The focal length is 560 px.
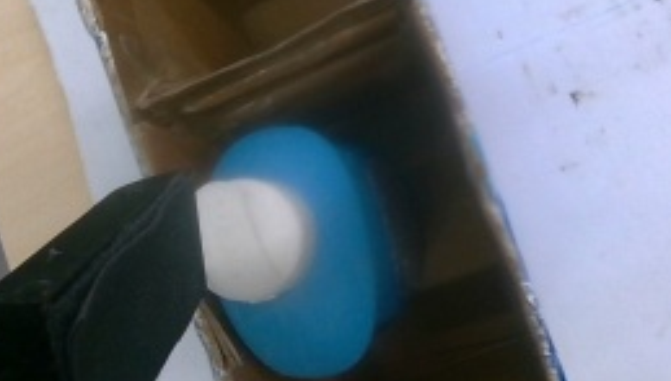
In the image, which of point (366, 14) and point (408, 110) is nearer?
point (366, 14)

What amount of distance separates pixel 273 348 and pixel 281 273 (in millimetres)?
45

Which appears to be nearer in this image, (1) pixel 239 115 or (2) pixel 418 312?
(1) pixel 239 115

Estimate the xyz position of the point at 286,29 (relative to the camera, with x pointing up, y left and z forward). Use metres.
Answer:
(0.100, 0.030, 0.349)

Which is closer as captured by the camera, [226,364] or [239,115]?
[226,364]

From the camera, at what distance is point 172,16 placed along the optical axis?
0.25 m

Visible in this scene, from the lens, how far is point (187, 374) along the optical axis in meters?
0.37

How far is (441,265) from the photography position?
32.4 centimetres

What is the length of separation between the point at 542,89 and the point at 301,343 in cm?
21.9

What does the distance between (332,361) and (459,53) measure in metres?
0.21

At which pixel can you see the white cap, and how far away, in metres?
(252, 239), 0.148 metres

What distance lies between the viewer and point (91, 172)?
38.9 centimetres

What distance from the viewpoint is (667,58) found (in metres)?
0.30

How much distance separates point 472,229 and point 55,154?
11.38 inches

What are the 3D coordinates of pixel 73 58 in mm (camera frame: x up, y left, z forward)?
(90, 176, 393)

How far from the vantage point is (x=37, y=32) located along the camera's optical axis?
1.351ft

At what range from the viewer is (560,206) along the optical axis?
0.32 metres

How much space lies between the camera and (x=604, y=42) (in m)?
0.31
